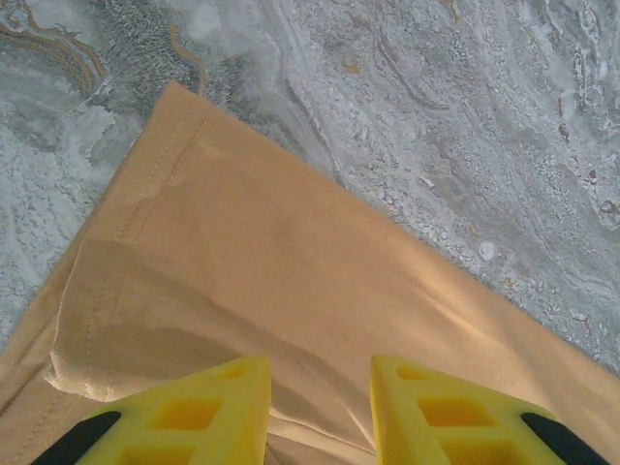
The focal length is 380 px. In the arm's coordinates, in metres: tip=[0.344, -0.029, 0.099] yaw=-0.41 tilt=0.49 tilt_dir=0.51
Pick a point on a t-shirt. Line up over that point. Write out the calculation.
T-shirt: pixel (291, 262)
Going straight down, the gripper lands at: (263, 300)
Gap right in the image ≈ 0.013 m
Gap up in the image ≈ 0.018 m
Image right, in the arm's axes = (cos(yaw), sin(yaw)) = (cos(-0.41), sin(-0.41)) = (0.917, -0.399)
Image up, in the arm's axes = (-sin(yaw), cos(yaw)) = (0.399, 0.917)
Move = gap right × image right + gap up × image up = 0.013 × (0.917, -0.399) + 0.018 × (0.399, 0.917) = (0.019, 0.011) m
Target = tip + move = (0.344, -0.029) + (0.019, 0.011) = (0.363, -0.018) m
Length of the move = √(0.019² + 0.011²) = 0.022 m
Lined up before the move (within 0.02 m)? 0.022 ≥ 0.02, so no
